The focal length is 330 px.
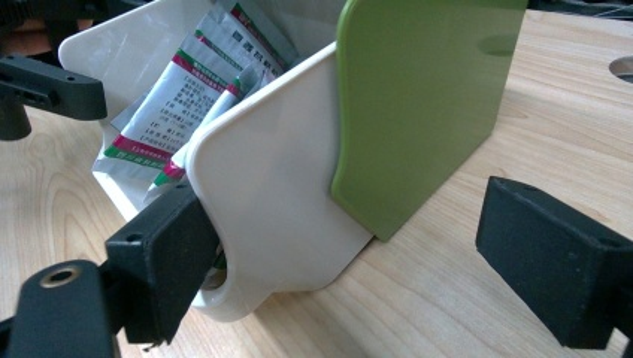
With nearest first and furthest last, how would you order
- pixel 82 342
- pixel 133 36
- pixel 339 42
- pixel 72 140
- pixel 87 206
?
pixel 82 342 < pixel 339 42 < pixel 133 36 < pixel 87 206 < pixel 72 140

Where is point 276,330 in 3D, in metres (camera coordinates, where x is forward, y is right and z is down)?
(0.154, -0.019, 0.072)

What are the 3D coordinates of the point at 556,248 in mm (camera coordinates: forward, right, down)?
(68, 51, 15)

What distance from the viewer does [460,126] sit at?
6.87 inches

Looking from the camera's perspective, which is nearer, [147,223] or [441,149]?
[147,223]

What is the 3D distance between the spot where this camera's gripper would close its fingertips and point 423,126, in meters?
0.058

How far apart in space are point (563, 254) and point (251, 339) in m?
0.134

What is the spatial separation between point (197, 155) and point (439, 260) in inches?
5.41

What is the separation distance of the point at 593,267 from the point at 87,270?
9.4cm

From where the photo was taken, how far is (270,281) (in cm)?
11.7

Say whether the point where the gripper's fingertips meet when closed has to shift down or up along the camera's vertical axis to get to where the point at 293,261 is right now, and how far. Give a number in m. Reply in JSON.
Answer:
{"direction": "down", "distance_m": 0.026}

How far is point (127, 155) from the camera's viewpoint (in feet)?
0.522

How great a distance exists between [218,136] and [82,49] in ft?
0.445

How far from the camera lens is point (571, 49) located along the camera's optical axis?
28.4cm

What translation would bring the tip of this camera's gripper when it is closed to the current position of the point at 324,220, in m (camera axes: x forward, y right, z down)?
(0.021, -0.005, 0.010)

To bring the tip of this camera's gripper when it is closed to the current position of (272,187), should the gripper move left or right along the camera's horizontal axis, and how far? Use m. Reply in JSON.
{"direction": "left", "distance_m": 0.021}

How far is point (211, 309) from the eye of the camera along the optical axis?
0.334 ft

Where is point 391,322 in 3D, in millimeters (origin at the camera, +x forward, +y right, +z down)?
(148, 35, 66)

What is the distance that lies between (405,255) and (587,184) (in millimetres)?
114

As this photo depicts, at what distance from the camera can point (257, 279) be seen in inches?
4.26

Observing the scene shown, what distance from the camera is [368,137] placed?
4.62 inches

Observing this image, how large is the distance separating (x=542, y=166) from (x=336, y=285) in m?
0.146

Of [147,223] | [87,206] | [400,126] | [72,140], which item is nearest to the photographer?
[147,223]

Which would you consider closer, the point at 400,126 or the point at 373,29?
the point at 373,29

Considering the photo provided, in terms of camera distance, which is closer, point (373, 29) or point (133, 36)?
point (373, 29)

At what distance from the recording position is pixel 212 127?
0.236 ft

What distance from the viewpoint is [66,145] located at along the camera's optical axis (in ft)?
1.024
